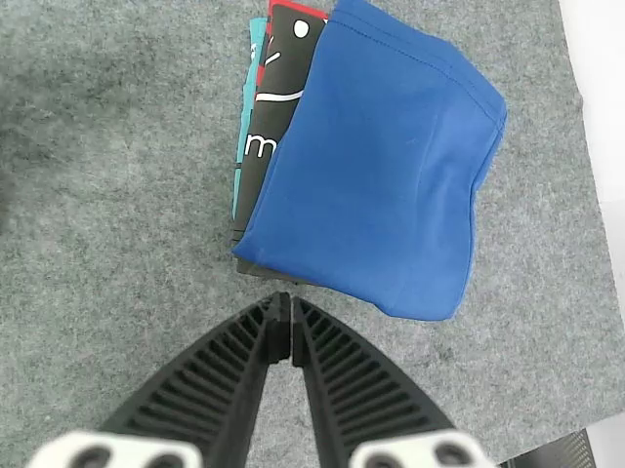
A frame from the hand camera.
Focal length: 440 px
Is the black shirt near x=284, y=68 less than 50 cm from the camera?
yes
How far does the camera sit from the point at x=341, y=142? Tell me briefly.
Close to 26.5 cm.
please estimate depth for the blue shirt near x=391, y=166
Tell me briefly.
Looks like 26.8 cm.
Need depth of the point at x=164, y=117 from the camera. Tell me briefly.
Roughly 30.2 cm from the viewpoint.
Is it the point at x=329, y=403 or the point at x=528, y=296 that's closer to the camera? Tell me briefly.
The point at x=329, y=403 is the nearer one.
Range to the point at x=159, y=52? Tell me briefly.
Roughly 30.4 cm from the viewpoint.
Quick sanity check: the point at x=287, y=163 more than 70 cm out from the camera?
no
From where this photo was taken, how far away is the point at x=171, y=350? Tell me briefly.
Roughly 29.4 cm from the viewpoint.
